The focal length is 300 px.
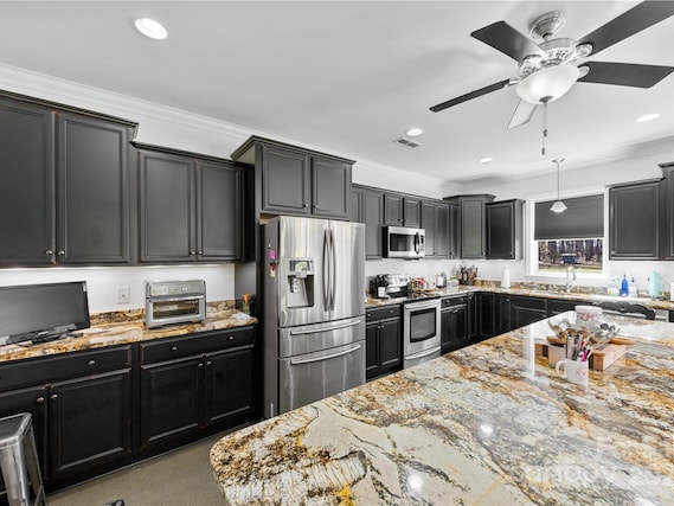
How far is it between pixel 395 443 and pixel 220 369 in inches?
79.2

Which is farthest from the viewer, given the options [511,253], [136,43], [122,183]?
[511,253]

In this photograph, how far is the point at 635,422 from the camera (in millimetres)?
991

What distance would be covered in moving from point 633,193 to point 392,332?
134 inches

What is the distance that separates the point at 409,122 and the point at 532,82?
163 cm

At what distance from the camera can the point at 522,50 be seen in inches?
62.6

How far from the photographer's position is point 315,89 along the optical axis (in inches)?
98.7

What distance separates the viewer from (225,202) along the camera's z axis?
289 cm

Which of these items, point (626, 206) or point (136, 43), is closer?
point (136, 43)

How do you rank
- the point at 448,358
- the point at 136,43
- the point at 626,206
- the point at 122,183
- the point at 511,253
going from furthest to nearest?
the point at 511,253 > the point at 626,206 > the point at 122,183 > the point at 136,43 > the point at 448,358

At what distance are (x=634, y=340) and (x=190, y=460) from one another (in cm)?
314

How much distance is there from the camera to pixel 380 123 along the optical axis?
3.15 metres

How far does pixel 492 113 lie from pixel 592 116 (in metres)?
1.04

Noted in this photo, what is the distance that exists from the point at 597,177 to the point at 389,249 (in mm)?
3213

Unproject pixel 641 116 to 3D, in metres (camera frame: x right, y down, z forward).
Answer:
(2.99, -1.33, 2.94)

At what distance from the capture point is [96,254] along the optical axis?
2.28 m

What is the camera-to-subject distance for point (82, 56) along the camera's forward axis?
2099 millimetres

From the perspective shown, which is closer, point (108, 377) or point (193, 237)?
point (108, 377)

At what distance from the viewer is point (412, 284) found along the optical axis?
14.5 ft

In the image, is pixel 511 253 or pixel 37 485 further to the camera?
pixel 511 253

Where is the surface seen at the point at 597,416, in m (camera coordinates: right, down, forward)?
(0.89, 0.56, 1.03)

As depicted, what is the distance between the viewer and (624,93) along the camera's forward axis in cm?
249

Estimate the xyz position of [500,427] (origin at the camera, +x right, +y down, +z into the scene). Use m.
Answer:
(0.52, 0.56, 0.96)
